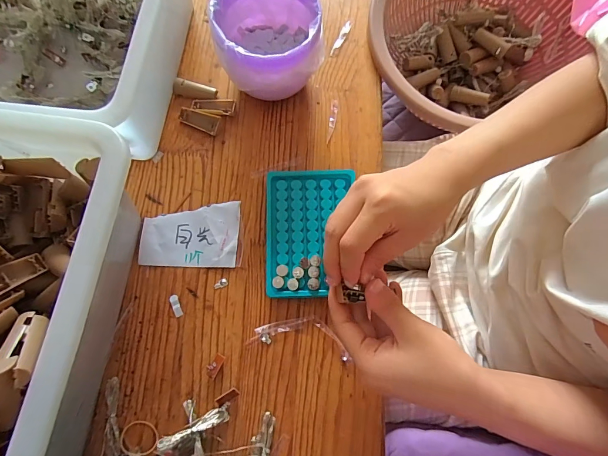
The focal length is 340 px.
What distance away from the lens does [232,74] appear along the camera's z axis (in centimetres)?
34.4

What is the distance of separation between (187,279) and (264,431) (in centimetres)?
15.8

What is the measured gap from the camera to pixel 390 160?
42.3 centimetres

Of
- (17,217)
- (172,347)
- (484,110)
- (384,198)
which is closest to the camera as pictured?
(384,198)

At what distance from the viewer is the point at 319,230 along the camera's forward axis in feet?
1.149

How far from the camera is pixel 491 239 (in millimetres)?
350

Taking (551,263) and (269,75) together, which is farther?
(269,75)

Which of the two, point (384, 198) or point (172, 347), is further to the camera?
point (172, 347)

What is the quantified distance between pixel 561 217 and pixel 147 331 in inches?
15.43

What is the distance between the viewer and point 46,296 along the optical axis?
0.257 m

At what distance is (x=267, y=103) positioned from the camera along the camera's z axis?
391 millimetres

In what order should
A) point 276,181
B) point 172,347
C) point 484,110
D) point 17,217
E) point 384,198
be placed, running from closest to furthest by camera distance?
point 384,198 < point 17,217 < point 172,347 < point 276,181 < point 484,110

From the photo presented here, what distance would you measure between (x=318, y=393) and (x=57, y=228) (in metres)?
0.266

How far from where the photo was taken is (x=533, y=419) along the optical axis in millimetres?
224

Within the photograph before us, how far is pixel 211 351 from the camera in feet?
1.053

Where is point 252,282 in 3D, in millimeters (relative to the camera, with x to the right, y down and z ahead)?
(-52, 56, 342)

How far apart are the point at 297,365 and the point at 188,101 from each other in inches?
12.31

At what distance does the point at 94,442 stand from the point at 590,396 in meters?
0.415

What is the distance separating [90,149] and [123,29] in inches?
8.52

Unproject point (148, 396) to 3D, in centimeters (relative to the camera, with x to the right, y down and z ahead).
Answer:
(-14.2, 15.5, 31.0)

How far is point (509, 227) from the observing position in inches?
13.42

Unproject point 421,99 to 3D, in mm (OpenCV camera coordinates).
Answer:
(138, -151, 396)
